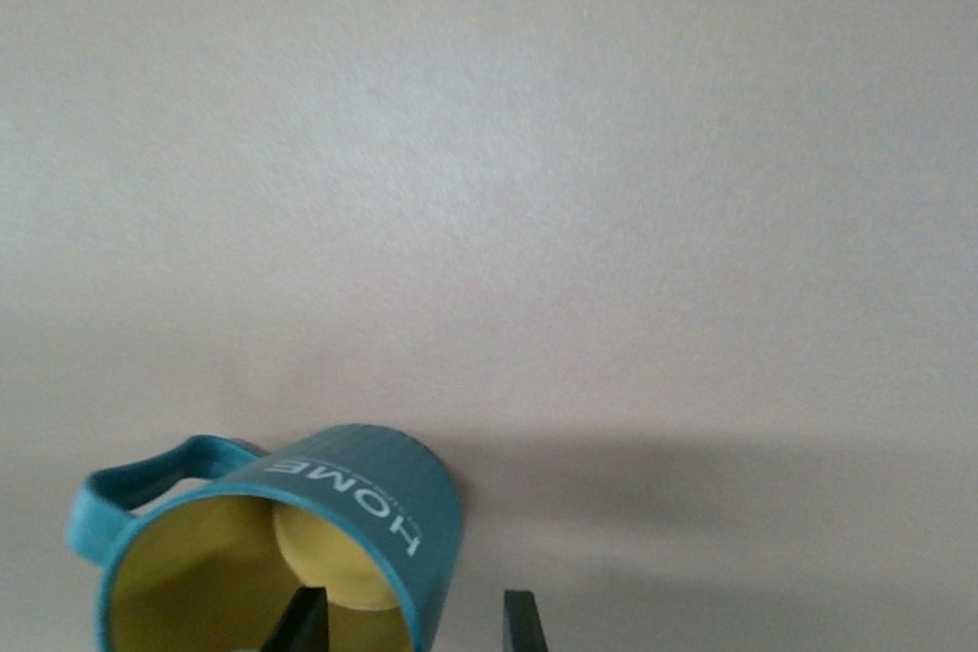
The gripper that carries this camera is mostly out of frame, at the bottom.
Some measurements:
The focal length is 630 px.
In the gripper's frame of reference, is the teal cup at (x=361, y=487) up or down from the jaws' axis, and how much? up: 3.5 cm
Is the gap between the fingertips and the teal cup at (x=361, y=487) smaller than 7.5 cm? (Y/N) Y
